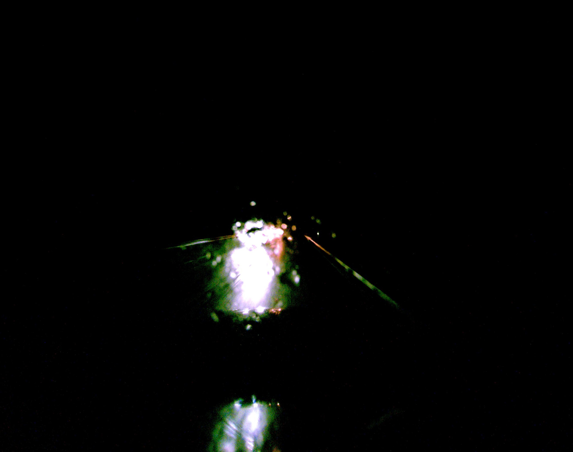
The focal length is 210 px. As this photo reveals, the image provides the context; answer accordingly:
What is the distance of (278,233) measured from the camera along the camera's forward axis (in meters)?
44.3

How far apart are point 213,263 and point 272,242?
11.0 meters

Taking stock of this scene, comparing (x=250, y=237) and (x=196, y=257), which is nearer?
(x=196, y=257)

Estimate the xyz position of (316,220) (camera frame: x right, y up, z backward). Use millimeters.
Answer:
(5580, 901, -46407)

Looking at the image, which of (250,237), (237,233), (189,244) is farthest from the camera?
(237,233)

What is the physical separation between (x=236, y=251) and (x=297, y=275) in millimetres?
7180

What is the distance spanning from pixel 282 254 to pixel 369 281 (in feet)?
21.8

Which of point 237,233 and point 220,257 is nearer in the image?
point 220,257

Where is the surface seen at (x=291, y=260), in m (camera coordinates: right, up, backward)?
(0.04, -1.59, -9.62)

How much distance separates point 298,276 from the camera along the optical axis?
21.8 ft

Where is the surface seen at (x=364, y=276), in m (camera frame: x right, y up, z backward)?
(2.10, -1.44, -6.08)

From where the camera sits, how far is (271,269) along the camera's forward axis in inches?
301

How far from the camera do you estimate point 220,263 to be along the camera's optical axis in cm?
908

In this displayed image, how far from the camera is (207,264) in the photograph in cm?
913

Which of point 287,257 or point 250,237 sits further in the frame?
point 250,237

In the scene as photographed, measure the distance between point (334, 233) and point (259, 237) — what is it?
9175 millimetres

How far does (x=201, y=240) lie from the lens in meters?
14.5

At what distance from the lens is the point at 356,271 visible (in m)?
6.61

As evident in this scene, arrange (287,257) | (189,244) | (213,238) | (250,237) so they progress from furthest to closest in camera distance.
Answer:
(250,237), (213,238), (189,244), (287,257)

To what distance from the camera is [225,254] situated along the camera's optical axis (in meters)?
12.1

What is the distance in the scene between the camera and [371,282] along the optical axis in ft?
17.6

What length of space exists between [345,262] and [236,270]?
4.05 metres

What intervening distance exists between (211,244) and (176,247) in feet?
16.9
